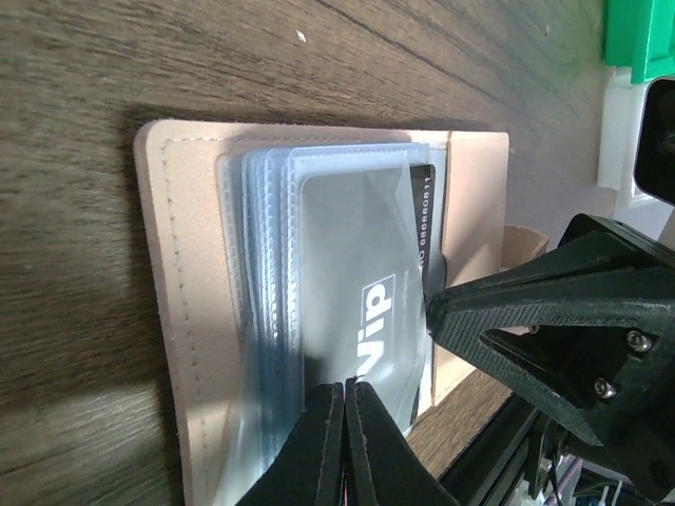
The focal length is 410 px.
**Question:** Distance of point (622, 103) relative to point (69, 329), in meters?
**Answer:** about 0.443 meters

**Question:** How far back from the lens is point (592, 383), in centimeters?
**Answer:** about 14.1 centimeters

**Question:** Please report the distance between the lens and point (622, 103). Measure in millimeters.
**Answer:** about 362 millimeters

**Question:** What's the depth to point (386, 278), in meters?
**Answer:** about 0.108 meters

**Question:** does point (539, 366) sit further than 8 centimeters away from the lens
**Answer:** yes

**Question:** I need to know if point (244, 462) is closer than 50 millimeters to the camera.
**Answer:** no

